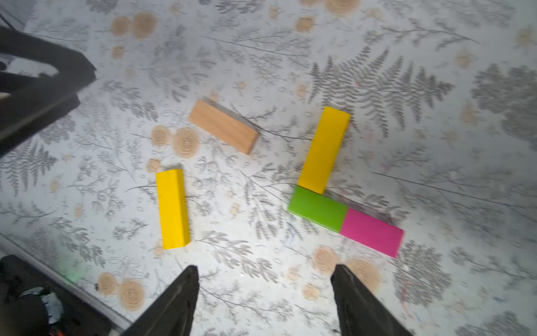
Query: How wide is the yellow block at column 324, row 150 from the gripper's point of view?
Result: I'd estimate 31 mm.
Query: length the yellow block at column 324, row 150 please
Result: About 90 mm.
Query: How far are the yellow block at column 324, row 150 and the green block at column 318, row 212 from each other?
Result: That's roughly 65 mm.
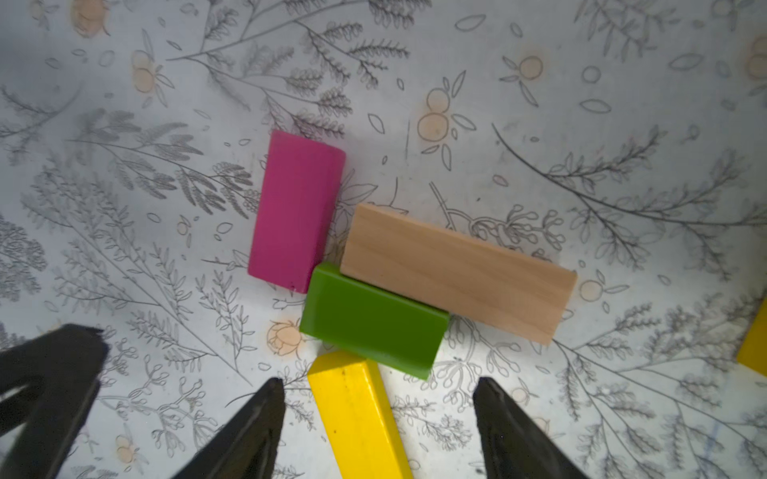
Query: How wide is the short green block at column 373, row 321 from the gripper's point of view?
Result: I'd estimate 30 mm.
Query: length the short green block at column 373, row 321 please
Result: About 60 mm.
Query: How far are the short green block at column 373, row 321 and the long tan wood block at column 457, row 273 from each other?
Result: That's roughly 40 mm.
